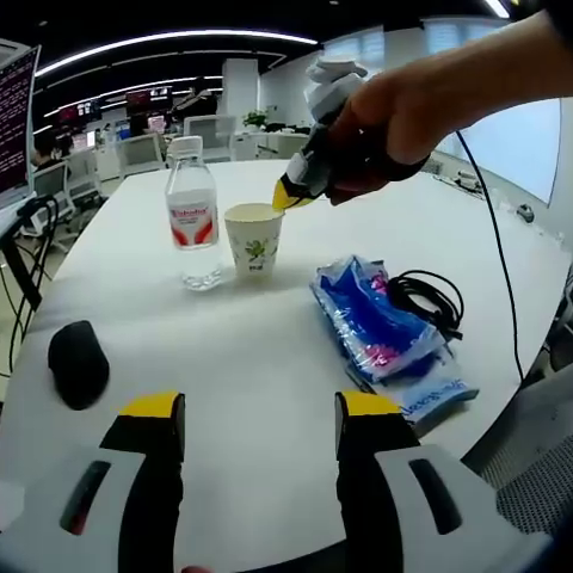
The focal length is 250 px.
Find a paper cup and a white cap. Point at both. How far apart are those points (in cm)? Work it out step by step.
Paper cup: at (254, 223), depth ≈ 26.1 cm
White cap: at (183, 146), depth ≈ 21.1 cm
Difference in the image plane ≈ 9.9 cm
Depth difference = 26.1 − 21.1 = 5.0 cm
Total distance = √(difference in the image plane² + depth difference²) = √(9.9² + 5.0²) = 11.1 cm
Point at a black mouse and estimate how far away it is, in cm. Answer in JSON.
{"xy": [79, 364], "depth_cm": 18.0}
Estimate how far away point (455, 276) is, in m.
0.337
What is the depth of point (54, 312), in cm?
25.7
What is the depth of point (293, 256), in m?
0.370
